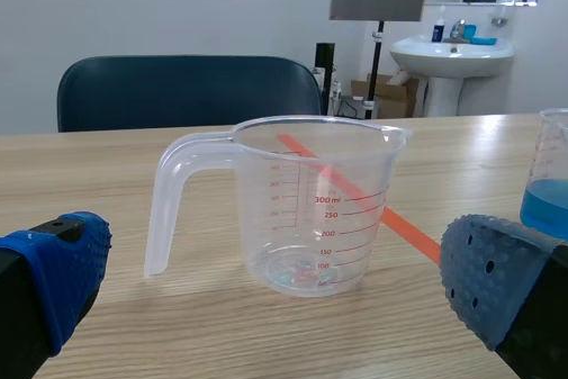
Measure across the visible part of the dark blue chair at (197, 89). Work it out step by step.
Real span ~ 42.7 cm
Edge pixels: (58, 95), (317, 84)
Span in the image = sqrt((317 - 58)**2 + (95 - 84)**2) = 259 px
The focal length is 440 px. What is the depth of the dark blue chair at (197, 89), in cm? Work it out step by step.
Depth = focal length * real span / span in the image = 440 * 42.7 / 259 = 72.5 cm
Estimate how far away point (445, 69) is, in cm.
204.8
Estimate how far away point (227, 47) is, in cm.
177.9
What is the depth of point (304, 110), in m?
0.766
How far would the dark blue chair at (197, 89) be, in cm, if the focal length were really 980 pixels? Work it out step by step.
Depth = focal length * real span / span in the image = 980 * 42.7 / 259 = 161.6 cm
